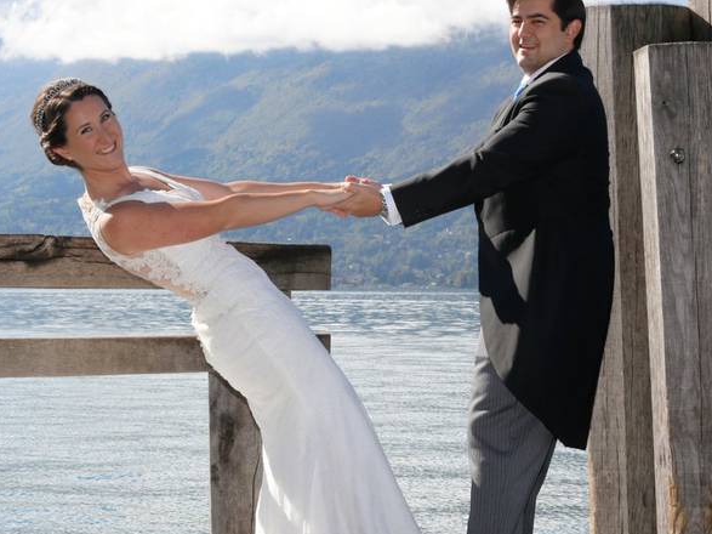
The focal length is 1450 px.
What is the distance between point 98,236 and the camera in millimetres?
4636

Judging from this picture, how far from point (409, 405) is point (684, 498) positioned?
22.9 m

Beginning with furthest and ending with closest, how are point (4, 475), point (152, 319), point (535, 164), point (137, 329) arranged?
point (152, 319) → point (137, 329) → point (4, 475) → point (535, 164)

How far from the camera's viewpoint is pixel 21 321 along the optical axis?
61.3 meters

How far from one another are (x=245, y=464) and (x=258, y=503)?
0.35m

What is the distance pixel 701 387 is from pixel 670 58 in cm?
100

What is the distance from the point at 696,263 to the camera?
435 centimetres

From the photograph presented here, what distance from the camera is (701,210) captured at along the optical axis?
14.3 feet

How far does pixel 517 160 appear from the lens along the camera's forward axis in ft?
13.8

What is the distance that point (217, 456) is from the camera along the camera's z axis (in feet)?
16.8

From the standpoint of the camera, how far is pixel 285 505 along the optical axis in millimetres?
4607

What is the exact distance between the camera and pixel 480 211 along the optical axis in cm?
449

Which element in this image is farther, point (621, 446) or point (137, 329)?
point (137, 329)

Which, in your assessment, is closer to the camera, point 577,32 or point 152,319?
point 577,32

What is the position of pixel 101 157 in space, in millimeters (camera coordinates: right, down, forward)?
(-816, -352, 4644)

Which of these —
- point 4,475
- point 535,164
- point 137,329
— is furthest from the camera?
point 137,329

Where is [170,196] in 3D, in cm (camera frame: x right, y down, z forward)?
(-60, -23, 469)

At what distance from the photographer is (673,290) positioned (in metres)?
4.37

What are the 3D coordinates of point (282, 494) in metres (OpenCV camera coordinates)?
(-0.24, 0.73, 4.63)

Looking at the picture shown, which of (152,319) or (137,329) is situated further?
(152,319)

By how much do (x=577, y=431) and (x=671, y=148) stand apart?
35.5 inches

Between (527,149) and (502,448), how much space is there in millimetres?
899

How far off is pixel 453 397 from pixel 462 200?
993 inches
